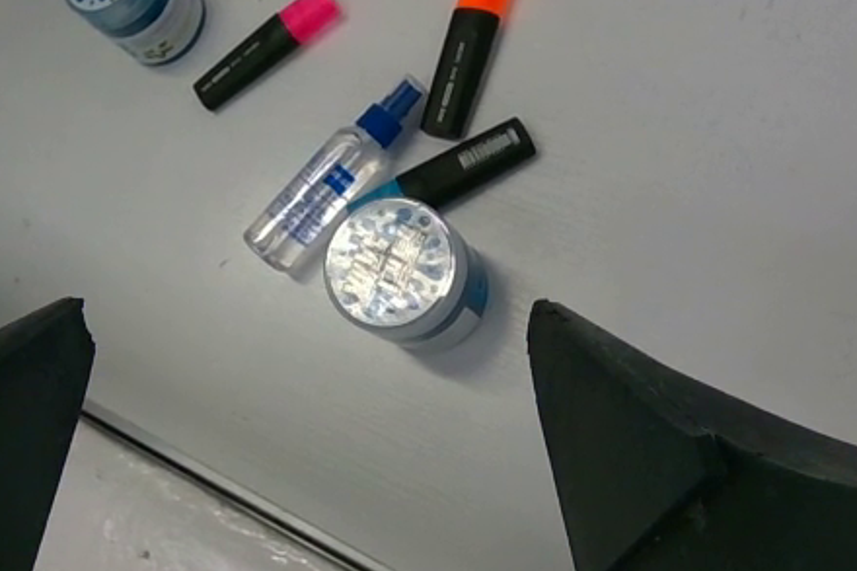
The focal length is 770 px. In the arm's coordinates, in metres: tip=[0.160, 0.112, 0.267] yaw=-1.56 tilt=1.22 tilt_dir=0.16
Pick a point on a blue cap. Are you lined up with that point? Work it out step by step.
Blue cap: at (382, 117)
Spot straight below the gripper: (529, 407)
Offset right in the picture ≈ -0.064 m
Offset up in the picture ≈ 0.155 m
Picture right, in the arm's axes = (cos(yaw), sin(yaw)) = (cos(-1.56), sin(-1.56)) = (0.011, -1.000)
Picture up, in the arm's axes = (-sin(yaw), cos(yaw)) = (1.000, 0.011)
Move = offset right × picture right + offset up × picture up = -0.064 × (0.011, -1.000) + 0.155 × (1.000, 0.011) = (0.154, 0.066) m
Target = tip + move = (0.160, 0.112) + (0.154, 0.066) = (0.314, 0.178) m
Distance to move = √(0.154² + 0.066²) = 0.168 m
Lined up (within 0.02 m)? 0.168 ≥ 0.02, so no
